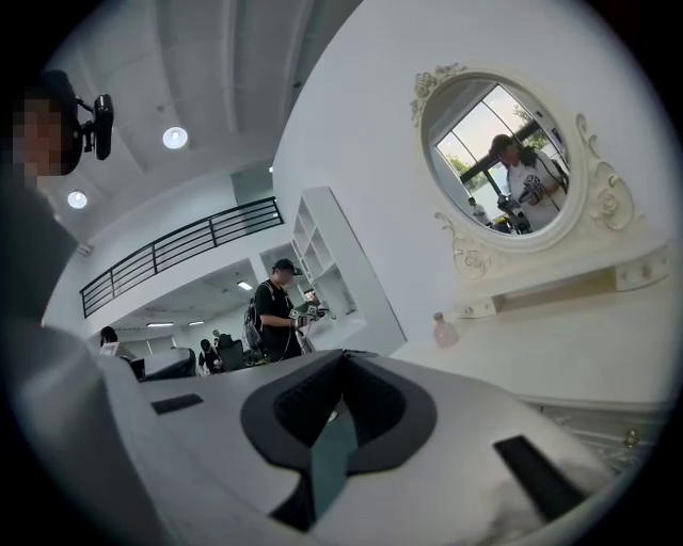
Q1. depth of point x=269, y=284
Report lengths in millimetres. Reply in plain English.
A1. Point x=269, y=284 appears at a camera distance of 1433 mm.

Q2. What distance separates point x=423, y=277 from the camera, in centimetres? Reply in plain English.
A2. In this image, the depth of point x=423, y=277 is roughly 83.1 cm.

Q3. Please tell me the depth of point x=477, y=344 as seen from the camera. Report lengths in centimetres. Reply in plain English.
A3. The distance between the lens and point x=477, y=344 is 35.7 cm.

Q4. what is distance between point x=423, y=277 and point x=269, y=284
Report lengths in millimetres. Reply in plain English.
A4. The distance from point x=423, y=277 to point x=269, y=284 is 1284 mm.

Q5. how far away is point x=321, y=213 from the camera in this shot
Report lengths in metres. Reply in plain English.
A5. From the viewpoint of this photo, point x=321, y=213 is 1.202 m away.

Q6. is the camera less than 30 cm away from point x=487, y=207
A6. no

